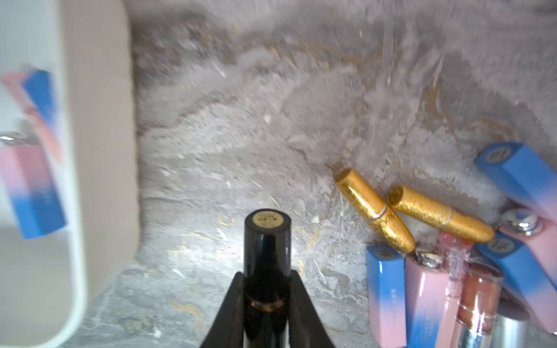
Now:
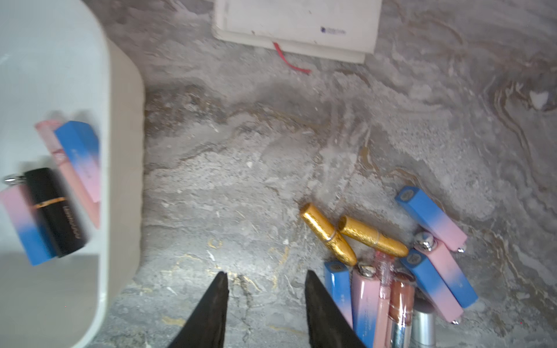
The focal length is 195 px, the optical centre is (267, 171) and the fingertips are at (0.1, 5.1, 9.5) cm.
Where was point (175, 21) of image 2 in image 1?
out of view
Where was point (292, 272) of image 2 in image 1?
[324, 257]
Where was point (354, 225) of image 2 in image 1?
[415, 198]
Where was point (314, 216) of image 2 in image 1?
[355, 187]
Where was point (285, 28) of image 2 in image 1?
out of view
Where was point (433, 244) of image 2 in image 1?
[535, 226]
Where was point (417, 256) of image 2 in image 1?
[507, 242]
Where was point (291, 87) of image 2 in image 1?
[325, 4]
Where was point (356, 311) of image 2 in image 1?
[411, 311]
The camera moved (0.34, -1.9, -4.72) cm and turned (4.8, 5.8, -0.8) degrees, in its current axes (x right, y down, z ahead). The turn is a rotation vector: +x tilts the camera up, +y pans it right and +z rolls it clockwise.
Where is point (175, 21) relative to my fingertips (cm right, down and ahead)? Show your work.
Match in image 1: out of view, so can't triangulate
Estimated depth ≈ 19.0 cm
Right of the camera ≈ -8.9 cm
Down from the camera ≈ -13.7 cm
Offset = (right, down, depth) - fingertips = (-8.9, -13.7, 19.0) - (0.1, 5.1, 9.5) = (-9.0, -18.8, 9.5) cm
Between the fingers? no
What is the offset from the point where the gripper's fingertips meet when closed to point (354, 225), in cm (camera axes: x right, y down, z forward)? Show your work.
Match in image 1: (415, 198)
Lens distortion: small
Corrected for the turn = (415, 198) rotated by (-4.8, -5.8, 0.8) degrees = (387, 214)
Shift in x = 387 - 354 = 33 px
Pixels from centre = 387 - 267 = 120 px
Depth = (focal length · move right - pixels from centre · move ahead) / shift = (195 · 0.34 - 120 · (-4.72)) / 33 = (66.3 - (-566.4)) / 33 = 632.7 / 33 = 19.2 cm
Right of the camera ≈ 8.6 cm
Down from the camera ≈ 5.0 cm
Offset = (right, down, depth) - fingertips = (8.6, 5.0, 19.2) - (0.1, 5.1, 9.5) = (8.5, -0.1, 9.7) cm
Between the fingers? no
